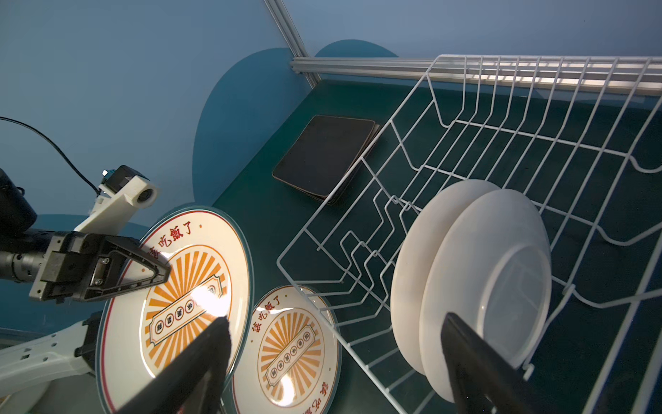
**Question:** Who is nearer to the camera, the surface at (525, 51) or the surface at (277, 124)?
**Answer:** The surface at (525, 51)

**Question:** Compare the surface at (217, 165) with the surface at (204, 29): which one is closer to the camera?
**Answer:** The surface at (204, 29)

**Question:** how far between the surface at (277, 124) and the surface at (525, 51)
**Answer:** 68.2 cm

**Question:** I'm wondering how far the surface at (113, 393) is from the surface at (204, 29).
**Answer:** 71.8 cm

**Question:** How far are the surface at (299, 343) and the surface at (217, 165) from each other?
**Answer:** 57.4 cm

**Question:** The surface at (299, 343) vs the surface at (113, 393): is the first one farther from the camera? Write 1 for yes and 0 for no.
**Answer:** 1

**Question:** Checking: how far is the surface at (174, 35) from my camera right now?
**Answer:** 56.7 cm

